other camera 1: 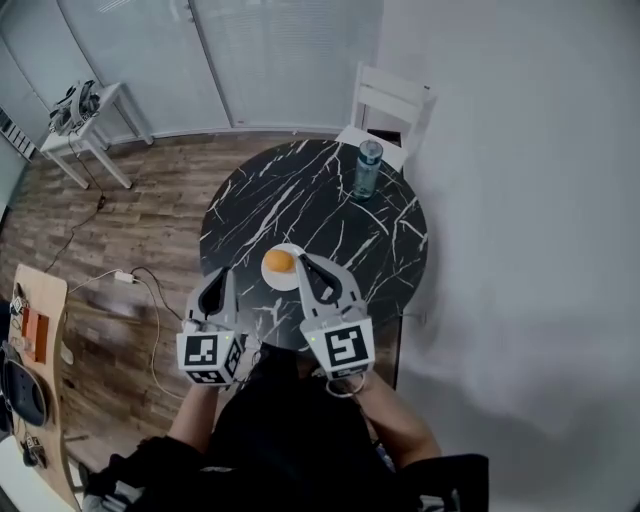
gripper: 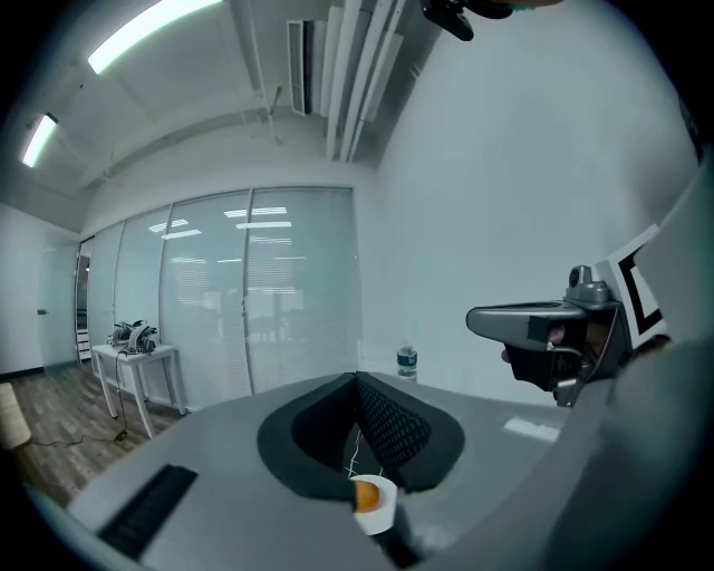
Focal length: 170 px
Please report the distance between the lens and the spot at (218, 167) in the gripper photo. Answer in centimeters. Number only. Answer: 137
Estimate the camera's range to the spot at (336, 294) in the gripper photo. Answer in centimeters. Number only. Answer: 154
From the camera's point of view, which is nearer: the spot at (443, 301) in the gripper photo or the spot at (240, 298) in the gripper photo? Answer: spot at (443, 301) in the gripper photo
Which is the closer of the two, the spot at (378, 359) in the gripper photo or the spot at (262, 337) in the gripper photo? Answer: spot at (378, 359) in the gripper photo
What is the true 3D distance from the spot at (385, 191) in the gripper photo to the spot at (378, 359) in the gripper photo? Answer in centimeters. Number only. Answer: 152
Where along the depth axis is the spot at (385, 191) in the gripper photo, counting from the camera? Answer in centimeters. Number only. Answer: 151
